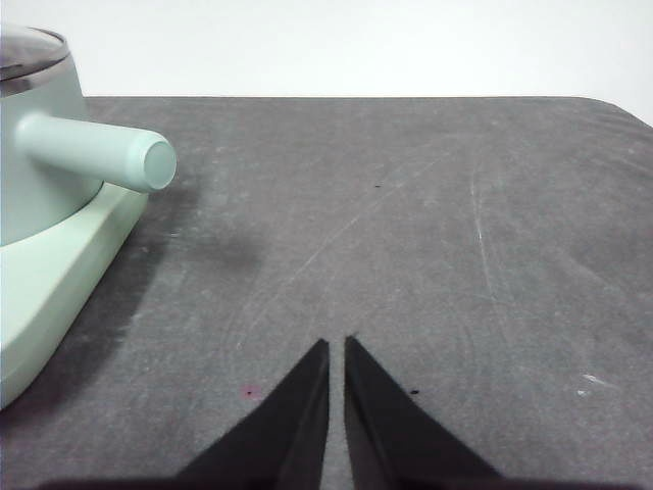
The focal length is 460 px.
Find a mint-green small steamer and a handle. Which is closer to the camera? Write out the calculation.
Mint-green small steamer: pixel (53, 168), depth ~ 26.8 cm
Handle: pixel (133, 158), depth ~ 22.4 cm
Depths: 22.4 < 26.8
Closer: handle
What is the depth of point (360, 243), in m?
0.370
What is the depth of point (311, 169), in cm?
48.2
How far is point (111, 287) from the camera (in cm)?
31.9
